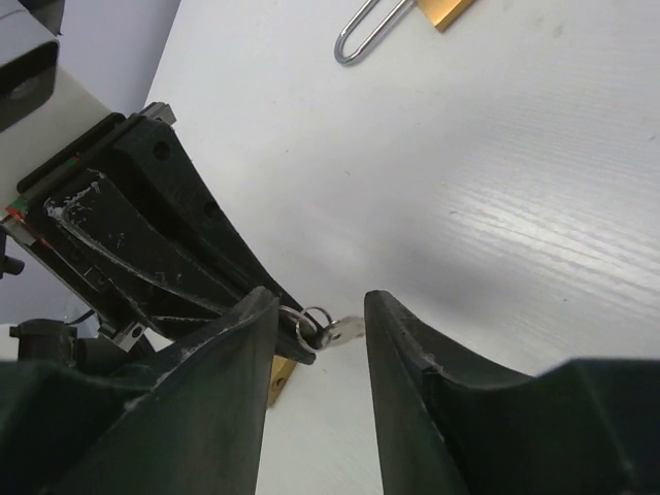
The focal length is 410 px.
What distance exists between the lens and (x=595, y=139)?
23.5 cm

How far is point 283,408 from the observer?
1.176 feet

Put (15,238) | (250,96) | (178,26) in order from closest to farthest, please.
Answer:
(15,238), (250,96), (178,26)

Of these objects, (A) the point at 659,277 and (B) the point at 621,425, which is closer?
(B) the point at 621,425

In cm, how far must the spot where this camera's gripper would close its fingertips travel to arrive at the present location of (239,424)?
7.0

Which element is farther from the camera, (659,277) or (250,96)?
(250,96)

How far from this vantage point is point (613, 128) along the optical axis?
230 millimetres

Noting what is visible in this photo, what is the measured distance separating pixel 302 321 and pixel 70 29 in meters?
0.68

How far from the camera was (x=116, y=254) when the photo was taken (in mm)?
147

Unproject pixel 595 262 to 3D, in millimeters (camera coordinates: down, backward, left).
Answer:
(10, -224, -150)

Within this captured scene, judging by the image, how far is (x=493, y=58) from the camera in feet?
0.94

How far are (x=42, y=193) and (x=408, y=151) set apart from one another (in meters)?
0.25

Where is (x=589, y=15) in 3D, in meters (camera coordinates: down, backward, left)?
(-0.142, -0.250, -0.163)

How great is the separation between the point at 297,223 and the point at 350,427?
0.606 feet

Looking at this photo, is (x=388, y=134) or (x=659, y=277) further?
(x=388, y=134)

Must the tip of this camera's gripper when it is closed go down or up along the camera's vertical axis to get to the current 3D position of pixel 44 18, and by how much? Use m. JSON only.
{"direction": "up", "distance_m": 0.087}

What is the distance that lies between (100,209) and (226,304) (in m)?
0.06

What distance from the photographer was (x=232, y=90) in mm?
511

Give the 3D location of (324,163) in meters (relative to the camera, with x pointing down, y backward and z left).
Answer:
(-0.076, -0.379, 0.003)

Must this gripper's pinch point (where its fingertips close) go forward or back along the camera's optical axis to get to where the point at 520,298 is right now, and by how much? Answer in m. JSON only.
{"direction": "forward", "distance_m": 0.098}

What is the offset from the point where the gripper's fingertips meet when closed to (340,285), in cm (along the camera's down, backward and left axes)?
(1.5, -19.1, -1.4)

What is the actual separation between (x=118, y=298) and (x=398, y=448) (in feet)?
0.52

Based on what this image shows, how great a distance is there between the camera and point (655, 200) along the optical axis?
0.21 metres

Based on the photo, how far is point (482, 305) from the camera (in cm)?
26.1

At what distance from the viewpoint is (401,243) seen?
0.31 meters

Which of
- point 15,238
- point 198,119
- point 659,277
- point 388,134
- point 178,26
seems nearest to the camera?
point 15,238

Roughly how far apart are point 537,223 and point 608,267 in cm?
4.6
